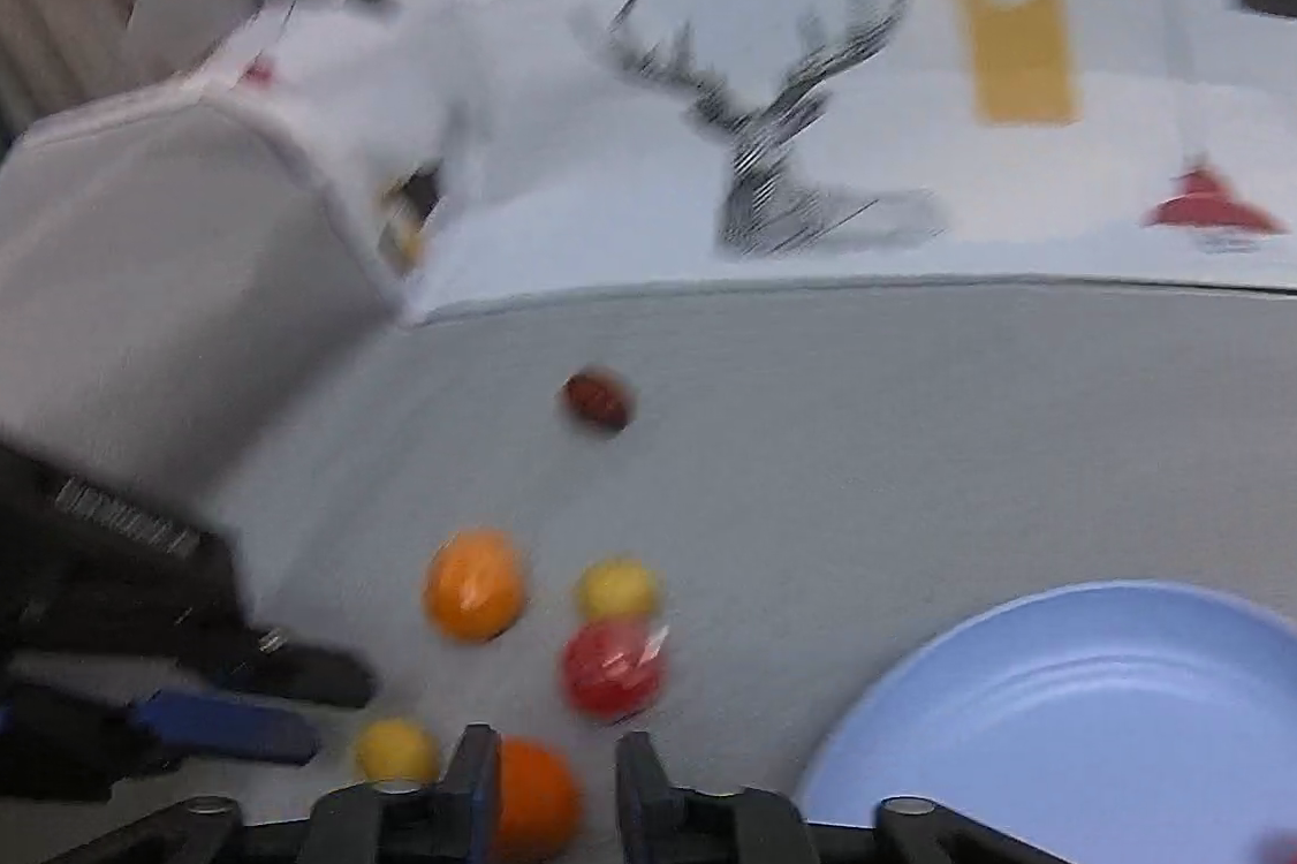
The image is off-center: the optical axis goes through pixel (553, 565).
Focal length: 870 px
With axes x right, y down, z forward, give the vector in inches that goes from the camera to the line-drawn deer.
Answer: (4.5, -7.1, 17.1)
